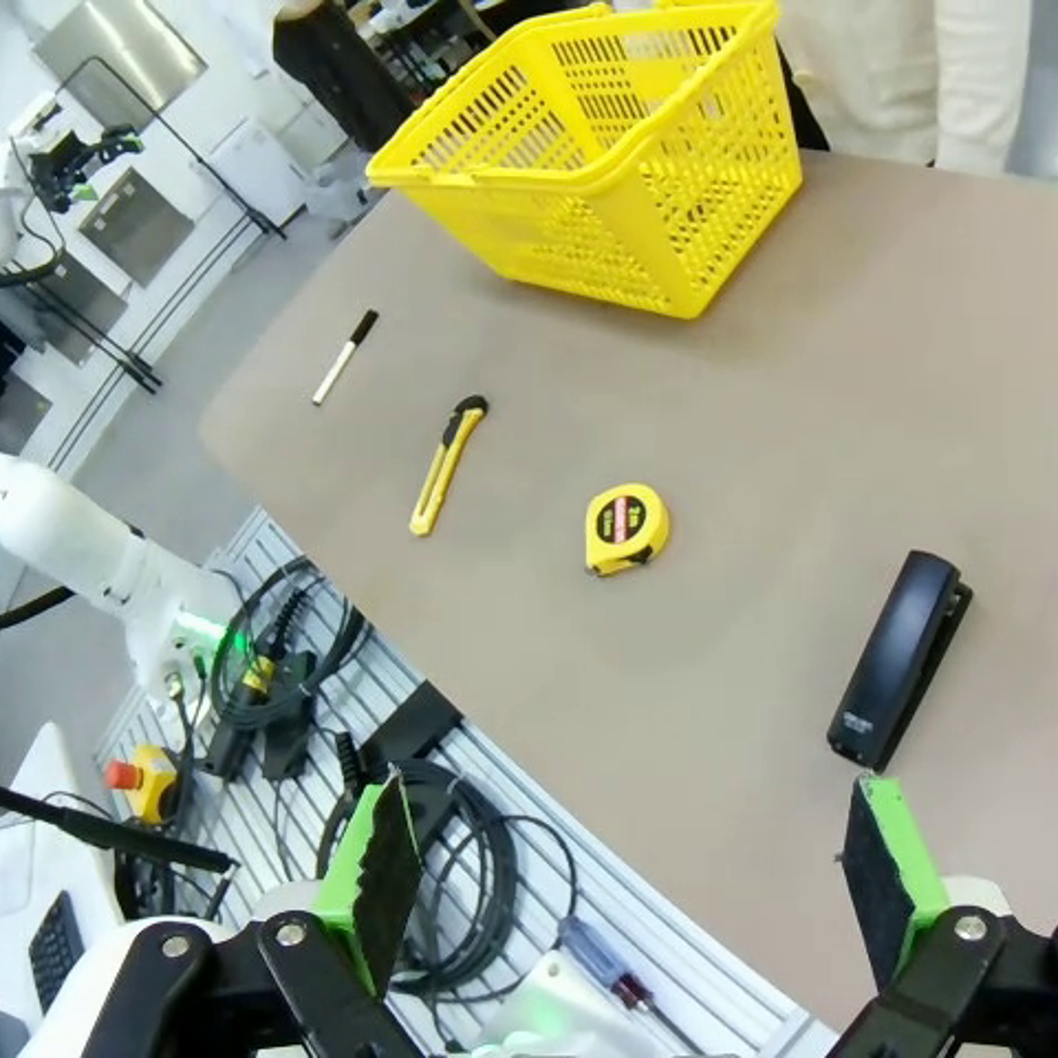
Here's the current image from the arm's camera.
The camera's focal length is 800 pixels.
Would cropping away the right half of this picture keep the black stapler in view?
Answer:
no
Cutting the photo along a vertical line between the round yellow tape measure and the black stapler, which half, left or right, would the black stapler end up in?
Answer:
right
